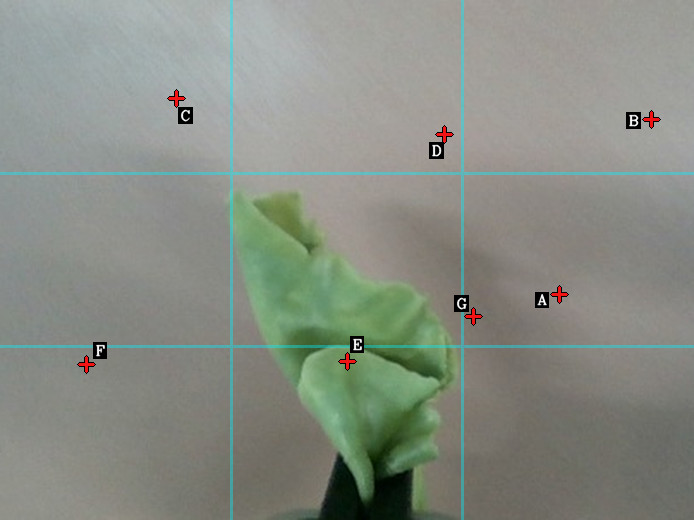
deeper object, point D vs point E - Point D.
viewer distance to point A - 8.8 in.
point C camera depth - 9.0 in.
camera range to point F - 10.0 in.
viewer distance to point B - 8.2 in.
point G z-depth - 9.0 in.
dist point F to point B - 8.5 in.
